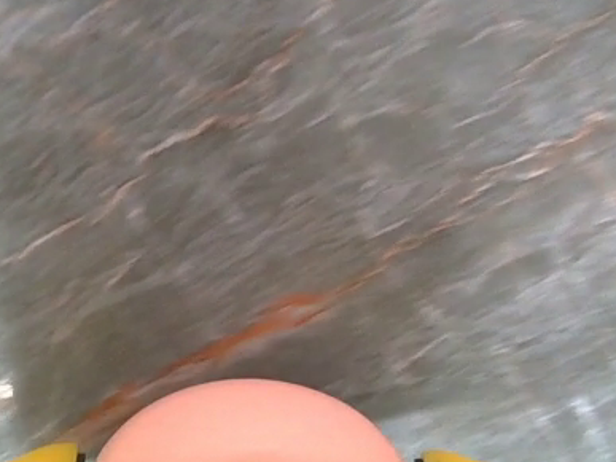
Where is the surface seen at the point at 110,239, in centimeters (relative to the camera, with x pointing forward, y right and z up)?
(8.9, -2.9, -0.1)

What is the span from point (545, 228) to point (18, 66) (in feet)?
0.267

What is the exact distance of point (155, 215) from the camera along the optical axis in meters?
0.089

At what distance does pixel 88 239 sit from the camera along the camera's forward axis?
3.47 inches

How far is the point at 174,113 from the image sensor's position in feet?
0.279

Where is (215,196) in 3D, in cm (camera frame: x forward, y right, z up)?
(9.0, -1.3, 0.5)

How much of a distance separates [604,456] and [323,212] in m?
0.074

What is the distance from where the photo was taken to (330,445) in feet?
0.262

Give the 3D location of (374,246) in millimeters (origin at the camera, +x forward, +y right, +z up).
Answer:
(97, 10, -2)

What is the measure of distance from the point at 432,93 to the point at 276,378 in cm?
5.0

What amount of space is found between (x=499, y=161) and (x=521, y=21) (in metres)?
0.020

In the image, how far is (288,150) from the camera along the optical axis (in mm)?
90

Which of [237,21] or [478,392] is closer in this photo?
[237,21]

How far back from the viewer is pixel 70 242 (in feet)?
0.288

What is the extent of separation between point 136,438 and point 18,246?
0.107 ft

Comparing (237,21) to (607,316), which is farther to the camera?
(607,316)

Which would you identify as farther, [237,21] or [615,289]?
[615,289]

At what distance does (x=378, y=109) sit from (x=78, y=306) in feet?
0.173

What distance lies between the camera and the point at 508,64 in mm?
92

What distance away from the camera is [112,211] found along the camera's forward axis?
3.45 inches

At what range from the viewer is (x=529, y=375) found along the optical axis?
110 millimetres
